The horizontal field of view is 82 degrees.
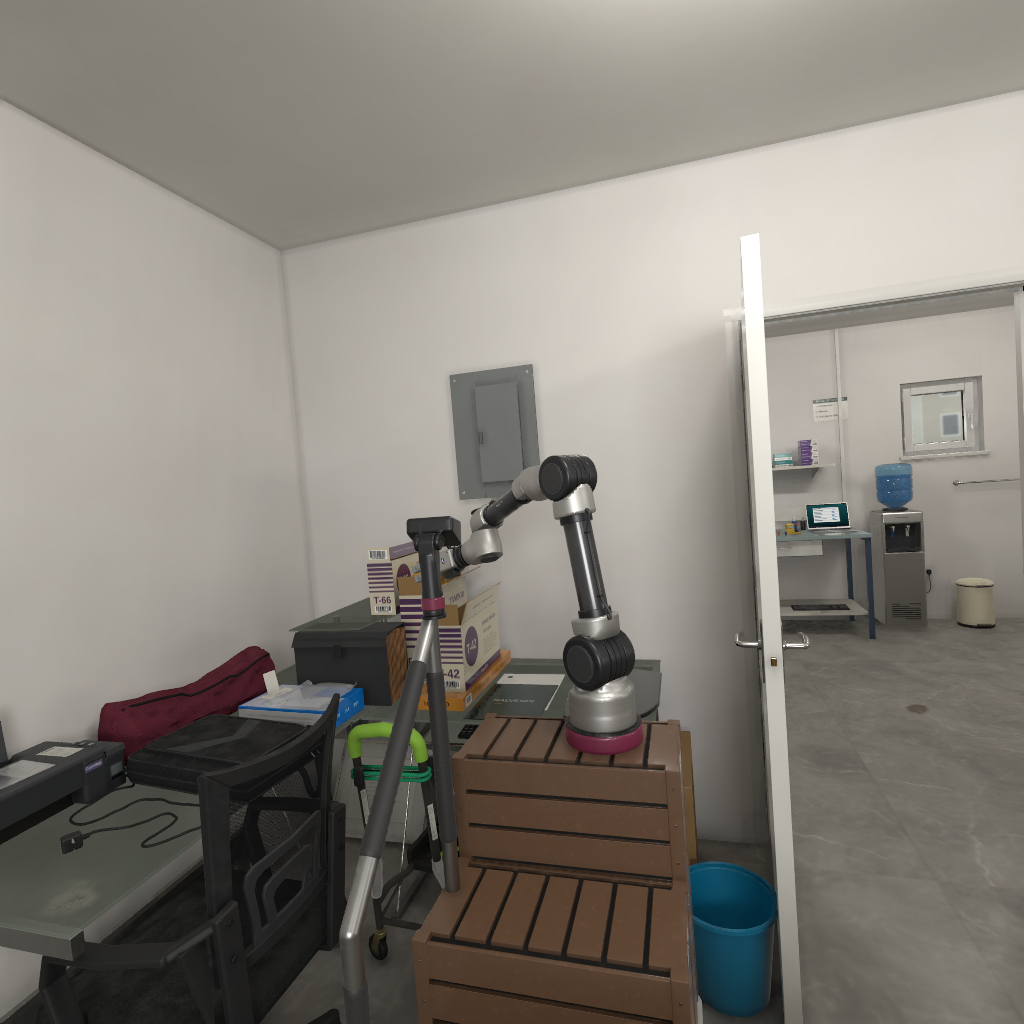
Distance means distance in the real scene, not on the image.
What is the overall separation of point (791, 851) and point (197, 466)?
7.189ft

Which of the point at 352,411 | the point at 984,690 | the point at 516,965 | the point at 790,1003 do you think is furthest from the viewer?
the point at 984,690

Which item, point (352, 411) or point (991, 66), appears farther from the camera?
point (352, 411)

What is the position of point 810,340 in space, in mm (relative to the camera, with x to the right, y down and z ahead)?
(2666, -1532, 5257)

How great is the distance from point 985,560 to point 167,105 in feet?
20.39

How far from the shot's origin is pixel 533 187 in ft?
7.47

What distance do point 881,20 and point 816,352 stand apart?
4.10 metres

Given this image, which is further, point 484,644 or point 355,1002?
point 484,644

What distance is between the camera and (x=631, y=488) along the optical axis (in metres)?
2.32

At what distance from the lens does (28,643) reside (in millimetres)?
1563

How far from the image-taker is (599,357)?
2.32m

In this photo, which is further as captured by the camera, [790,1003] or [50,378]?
[50,378]

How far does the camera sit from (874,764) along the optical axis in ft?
9.19

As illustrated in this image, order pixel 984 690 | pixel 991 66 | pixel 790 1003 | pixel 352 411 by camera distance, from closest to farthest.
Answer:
1. pixel 790 1003
2. pixel 991 66
3. pixel 352 411
4. pixel 984 690

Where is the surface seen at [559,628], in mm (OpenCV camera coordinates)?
(197, 483, 2440)

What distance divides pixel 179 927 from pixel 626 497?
186.0 centimetres

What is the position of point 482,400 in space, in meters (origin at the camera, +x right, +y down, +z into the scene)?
(-0.122, -0.460, 2.429)

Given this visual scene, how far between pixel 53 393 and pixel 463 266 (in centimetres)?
151.0

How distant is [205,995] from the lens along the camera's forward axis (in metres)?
1.05

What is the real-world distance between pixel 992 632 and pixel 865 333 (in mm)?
2651

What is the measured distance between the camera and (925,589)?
15.939ft

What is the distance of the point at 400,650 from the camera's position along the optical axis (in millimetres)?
2075

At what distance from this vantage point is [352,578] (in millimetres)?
2692
